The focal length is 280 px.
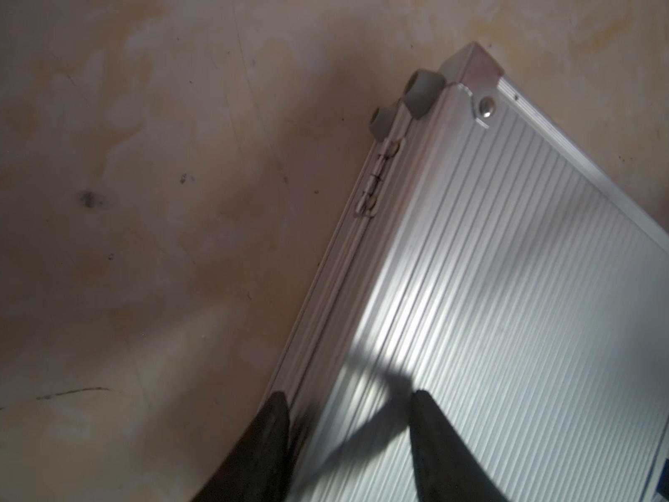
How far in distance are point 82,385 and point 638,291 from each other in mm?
239

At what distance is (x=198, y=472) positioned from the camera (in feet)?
0.444

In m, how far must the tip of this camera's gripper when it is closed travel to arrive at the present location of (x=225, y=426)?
0.075

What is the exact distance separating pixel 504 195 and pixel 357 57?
3.82 inches

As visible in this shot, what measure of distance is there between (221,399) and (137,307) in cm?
5.4

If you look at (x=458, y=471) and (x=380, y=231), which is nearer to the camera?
(x=458, y=471)

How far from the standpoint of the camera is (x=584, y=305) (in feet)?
0.358

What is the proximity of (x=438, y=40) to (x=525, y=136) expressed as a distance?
0.090 meters

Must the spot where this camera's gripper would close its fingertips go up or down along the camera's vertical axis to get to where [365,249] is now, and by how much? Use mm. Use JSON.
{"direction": "up", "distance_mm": 50}

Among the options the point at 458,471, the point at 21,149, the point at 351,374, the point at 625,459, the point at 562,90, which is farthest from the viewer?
the point at 562,90

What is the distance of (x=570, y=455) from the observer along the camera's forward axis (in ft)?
0.379

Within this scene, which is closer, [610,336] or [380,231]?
[380,231]

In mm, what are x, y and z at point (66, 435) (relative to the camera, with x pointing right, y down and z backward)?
(-109, 70, -119)

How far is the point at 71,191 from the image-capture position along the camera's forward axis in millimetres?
112

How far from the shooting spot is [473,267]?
93 millimetres

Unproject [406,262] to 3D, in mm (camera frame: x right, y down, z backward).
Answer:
(22, 3, -86)

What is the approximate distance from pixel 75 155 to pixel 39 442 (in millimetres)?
107

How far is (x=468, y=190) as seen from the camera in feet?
0.295

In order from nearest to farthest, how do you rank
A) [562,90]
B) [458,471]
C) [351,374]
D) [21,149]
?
[458,471] → [351,374] → [21,149] → [562,90]

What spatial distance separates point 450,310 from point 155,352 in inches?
4.84

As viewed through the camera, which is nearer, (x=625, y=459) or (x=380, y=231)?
(x=380, y=231)

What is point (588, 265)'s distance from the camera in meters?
0.108

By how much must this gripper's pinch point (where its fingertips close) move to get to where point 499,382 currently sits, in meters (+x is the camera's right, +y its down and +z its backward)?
(0.056, -0.005, -0.005)

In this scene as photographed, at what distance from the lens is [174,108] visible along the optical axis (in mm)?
119

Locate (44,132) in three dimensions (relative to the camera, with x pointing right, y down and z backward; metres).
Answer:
(-0.107, -0.041, -0.108)

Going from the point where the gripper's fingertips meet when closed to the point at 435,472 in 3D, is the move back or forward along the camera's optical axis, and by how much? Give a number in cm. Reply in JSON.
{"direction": "back", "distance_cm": 2.8}

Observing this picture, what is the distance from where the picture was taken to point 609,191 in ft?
0.361
